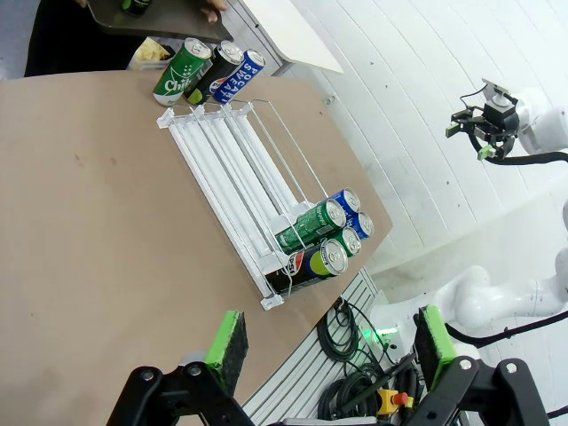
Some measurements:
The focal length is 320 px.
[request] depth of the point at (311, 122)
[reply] around 92.9cm
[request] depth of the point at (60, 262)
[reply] around 31.7cm
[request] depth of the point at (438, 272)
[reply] around 195.3cm
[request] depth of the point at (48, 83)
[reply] around 37.4cm
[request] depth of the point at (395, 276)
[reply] around 214.4cm
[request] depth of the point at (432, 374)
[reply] around 9.8cm
